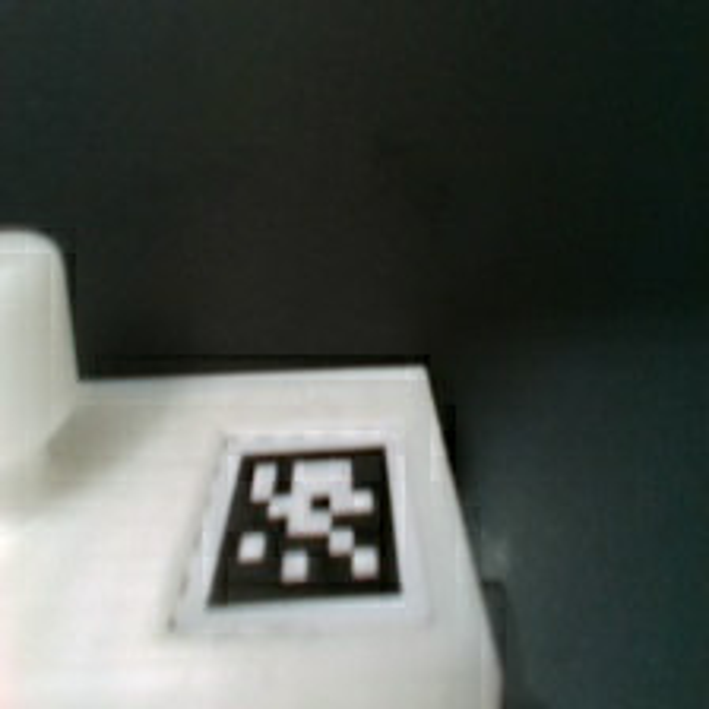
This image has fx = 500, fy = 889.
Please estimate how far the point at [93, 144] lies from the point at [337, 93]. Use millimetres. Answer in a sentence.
From the point at [93, 144] to the point at [337, 93] it is 38 millimeters.
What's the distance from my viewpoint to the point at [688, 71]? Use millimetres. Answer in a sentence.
The point at [688, 71] appears at a camera distance of 78 millimeters.
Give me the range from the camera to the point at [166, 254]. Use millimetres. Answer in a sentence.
In this image, the depth of the point at [166, 254] is roughly 80 millimeters.
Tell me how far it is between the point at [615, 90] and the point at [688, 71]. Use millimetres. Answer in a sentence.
Measured in 3D, the distance from the point at [615, 90] to the point at [688, 71] is 12 millimeters.
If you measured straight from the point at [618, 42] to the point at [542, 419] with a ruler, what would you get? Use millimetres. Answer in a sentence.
The vector from the point at [618, 42] to the point at [542, 419] has a length of 36 millimeters.
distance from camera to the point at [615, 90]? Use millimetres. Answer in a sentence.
The camera sees the point at [615, 90] at a depth of 78 millimeters.
